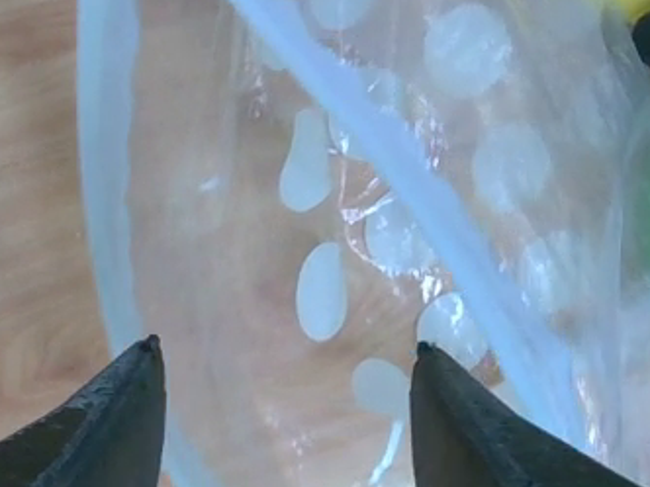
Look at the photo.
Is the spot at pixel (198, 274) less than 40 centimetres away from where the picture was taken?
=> Yes
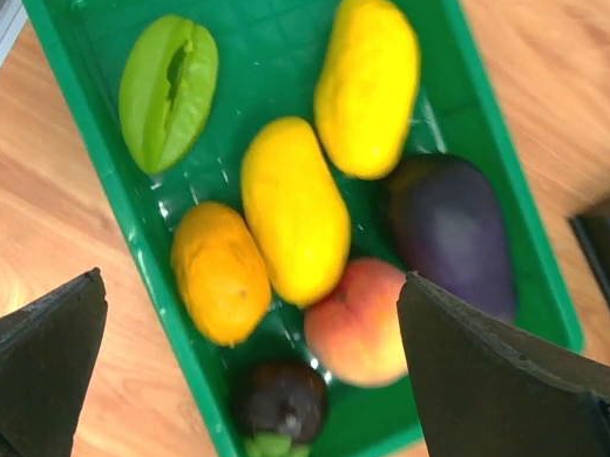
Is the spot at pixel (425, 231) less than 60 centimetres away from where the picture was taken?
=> Yes
